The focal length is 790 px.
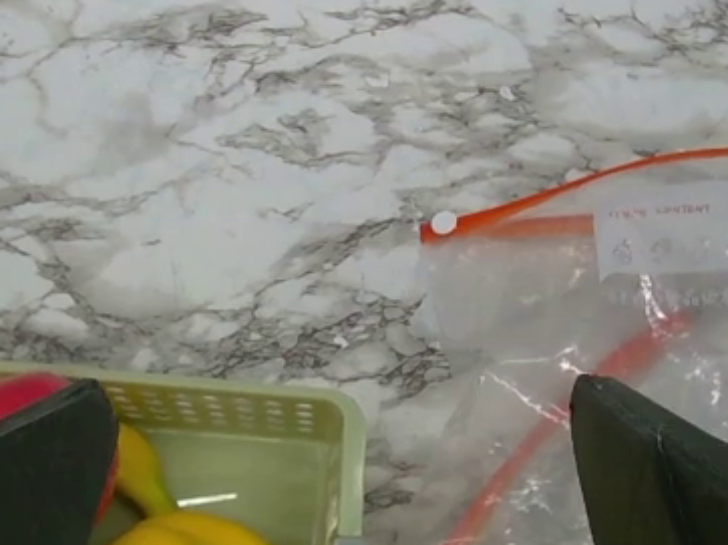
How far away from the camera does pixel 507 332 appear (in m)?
0.460

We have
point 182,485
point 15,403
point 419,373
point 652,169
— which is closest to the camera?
point 15,403

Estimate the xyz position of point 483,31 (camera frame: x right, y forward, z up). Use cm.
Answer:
(8.2, 54.4, 16.5)

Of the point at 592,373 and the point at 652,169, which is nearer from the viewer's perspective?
the point at 592,373

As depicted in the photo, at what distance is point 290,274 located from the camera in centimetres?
46.9

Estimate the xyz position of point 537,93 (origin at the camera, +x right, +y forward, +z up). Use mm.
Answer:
(116, 527, 119)

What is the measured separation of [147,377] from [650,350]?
271 millimetres

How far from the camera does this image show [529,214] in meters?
0.459

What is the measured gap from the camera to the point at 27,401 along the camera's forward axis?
0.323m

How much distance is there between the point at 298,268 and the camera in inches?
18.52

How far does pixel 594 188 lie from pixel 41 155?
13.49 inches

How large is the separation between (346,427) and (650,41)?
367 millimetres

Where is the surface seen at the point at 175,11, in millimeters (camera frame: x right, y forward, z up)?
(-126, 535, 175)

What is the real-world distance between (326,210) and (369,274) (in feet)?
0.161

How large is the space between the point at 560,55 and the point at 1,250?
1.246ft

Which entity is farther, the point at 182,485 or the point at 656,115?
the point at 656,115

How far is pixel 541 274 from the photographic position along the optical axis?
0.470 metres

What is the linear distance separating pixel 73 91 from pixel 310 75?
0.151 meters

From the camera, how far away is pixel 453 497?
1.398 feet

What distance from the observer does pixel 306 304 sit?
0.463 m

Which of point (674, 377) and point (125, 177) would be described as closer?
point (674, 377)

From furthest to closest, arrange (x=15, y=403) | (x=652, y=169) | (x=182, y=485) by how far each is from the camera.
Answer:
(x=652, y=169)
(x=182, y=485)
(x=15, y=403)

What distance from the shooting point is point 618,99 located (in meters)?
0.529
